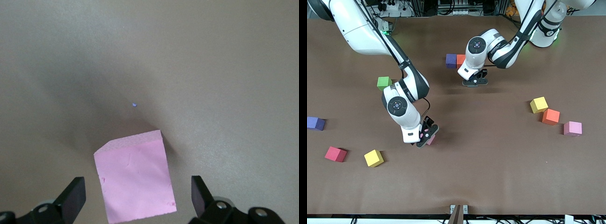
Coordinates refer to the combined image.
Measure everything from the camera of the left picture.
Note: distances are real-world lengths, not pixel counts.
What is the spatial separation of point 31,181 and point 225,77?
10.19 inches

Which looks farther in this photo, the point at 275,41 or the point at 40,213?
the point at 275,41

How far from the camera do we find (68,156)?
8.35 inches

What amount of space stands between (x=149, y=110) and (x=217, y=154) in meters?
0.094

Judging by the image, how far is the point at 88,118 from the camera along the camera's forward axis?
8.30 inches

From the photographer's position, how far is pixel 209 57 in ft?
0.680

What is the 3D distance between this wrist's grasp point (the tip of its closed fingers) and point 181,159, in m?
0.066

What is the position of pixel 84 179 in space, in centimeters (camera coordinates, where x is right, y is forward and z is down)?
(-7.8, 21.2, 7.9)

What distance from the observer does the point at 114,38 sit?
209mm

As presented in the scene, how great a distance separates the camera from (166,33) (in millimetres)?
208

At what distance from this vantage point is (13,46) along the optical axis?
0.695 feet

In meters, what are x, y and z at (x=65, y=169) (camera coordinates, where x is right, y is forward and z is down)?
(-0.101, 0.212, 0.068)

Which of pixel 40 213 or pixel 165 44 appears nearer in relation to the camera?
pixel 40 213

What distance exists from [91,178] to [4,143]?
0.112 meters

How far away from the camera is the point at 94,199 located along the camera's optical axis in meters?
0.212

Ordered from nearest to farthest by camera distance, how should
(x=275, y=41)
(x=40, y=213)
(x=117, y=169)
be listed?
(x=40, y=213)
(x=117, y=169)
(x=275, y=41)

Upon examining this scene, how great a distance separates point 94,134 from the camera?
21.1 cm

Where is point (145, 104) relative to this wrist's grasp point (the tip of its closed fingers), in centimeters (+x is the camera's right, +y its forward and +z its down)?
(0.5, 4.6, -6.9)

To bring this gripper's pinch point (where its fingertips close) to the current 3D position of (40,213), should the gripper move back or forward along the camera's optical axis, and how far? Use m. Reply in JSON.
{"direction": "back", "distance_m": 0.065}

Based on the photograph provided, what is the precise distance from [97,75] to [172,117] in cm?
10.0

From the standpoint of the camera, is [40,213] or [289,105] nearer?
[40,213]

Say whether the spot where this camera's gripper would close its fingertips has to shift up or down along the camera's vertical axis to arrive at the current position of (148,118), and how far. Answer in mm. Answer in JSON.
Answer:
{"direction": "up", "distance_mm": 53}

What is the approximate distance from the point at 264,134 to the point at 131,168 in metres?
0.159

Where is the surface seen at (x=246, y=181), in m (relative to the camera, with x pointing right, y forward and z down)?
(0.112, 0.208, 0.080)

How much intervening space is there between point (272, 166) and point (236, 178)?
0.143ft

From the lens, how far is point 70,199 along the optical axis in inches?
4.78

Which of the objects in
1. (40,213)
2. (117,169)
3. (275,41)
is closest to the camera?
(40,213)
